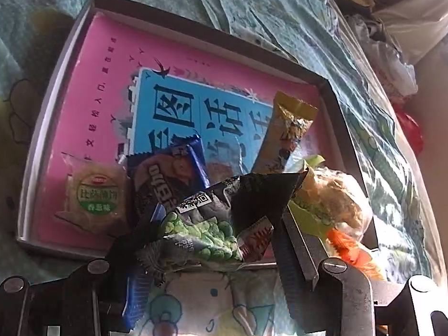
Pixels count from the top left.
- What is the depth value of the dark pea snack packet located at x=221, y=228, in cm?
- Approximately 9.6 cm
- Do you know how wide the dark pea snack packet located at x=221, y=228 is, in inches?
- Approximately 1.2 in
